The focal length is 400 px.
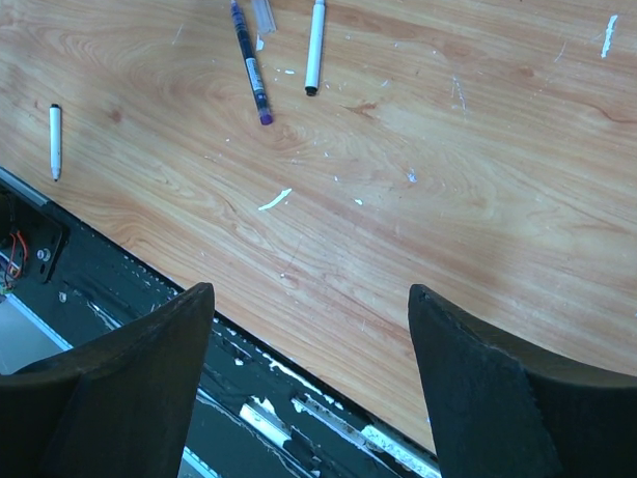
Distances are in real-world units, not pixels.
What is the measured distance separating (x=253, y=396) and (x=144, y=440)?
26.4 centimetres

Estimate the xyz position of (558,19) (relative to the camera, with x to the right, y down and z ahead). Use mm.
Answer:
(155, -142, 260)

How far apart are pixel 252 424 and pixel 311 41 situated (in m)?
0.316

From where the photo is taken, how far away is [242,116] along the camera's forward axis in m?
0.350

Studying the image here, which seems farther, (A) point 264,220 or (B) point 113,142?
(B) point 113,142

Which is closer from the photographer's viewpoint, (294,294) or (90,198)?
(294,294)

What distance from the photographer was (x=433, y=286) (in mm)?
285

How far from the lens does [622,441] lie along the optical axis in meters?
0.052

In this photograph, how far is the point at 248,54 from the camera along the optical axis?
1.119ft

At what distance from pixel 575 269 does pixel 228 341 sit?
0.267 m

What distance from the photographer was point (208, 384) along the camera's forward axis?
0.354m

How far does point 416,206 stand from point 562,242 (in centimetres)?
9.5

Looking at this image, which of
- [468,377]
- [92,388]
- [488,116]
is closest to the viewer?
[92,388]

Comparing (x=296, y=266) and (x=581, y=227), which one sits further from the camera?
(x=296, y=266)

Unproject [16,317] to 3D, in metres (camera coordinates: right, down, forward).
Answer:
(-0.348, 0.091, 0.455)

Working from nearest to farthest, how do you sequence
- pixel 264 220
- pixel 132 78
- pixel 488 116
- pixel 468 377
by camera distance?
1. pixel 468 377
2. pixel 488 116
3. pixel 264 220
4. pixel 132 78

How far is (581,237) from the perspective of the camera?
9.91 inches

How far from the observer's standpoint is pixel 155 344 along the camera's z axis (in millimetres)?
93

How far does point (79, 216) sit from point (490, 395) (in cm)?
45.2

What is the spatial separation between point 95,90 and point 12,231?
186mm

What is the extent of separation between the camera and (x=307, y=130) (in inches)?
12.80

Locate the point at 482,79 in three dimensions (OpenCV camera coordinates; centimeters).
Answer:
(11.3, -11.0, 27.6)

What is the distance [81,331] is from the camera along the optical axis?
16.19 inches
